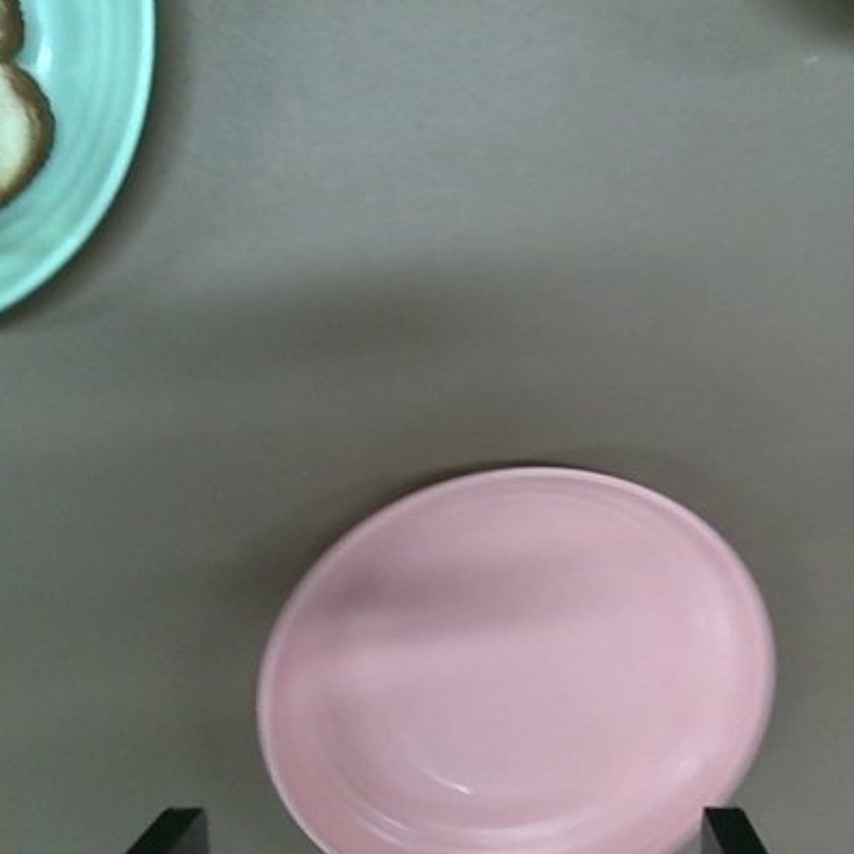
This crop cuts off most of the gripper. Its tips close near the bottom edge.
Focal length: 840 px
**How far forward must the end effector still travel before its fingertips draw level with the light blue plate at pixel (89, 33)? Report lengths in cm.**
9.0

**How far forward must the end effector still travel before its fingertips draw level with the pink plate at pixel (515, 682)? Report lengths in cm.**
17.6

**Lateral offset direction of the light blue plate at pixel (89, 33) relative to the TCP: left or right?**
left

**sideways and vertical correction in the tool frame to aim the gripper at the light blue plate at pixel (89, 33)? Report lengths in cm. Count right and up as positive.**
-11.1, 19.2

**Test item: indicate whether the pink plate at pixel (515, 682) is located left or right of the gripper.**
right

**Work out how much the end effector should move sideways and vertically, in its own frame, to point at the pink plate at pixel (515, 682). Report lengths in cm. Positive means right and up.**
1.2, -2.4

